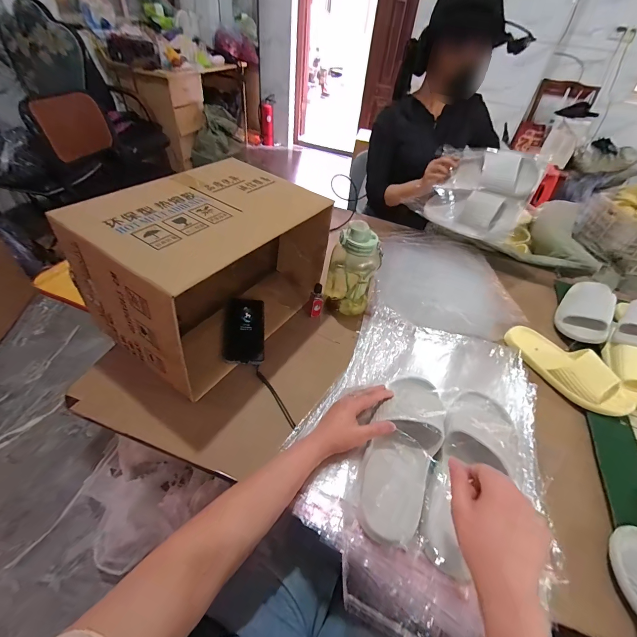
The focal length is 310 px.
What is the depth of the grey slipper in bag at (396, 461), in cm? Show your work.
Edge pixels: (422, 378), (375, 540)
True size parallel to the image plane: about 26.4 cm
Apparent size = sqrt((422 - 375)^2 + (540 - 378)^2) = 169 px
Distance from the camera = focal length * true size / apparent size = 310 * 26.4 / 169 = 48.4 cm
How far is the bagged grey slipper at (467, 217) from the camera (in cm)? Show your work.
Edge pixels: (427, 201), (517, 224)
True size parallel to the image plane: about 26.3 cm
Apparent size = sqrt((517 - 427)^2 + (224 - 201)^2) = 93 px
Distance from the camera = focal length * true size / apparent size = 310 * 26.3 / 93 = 87.7 cm
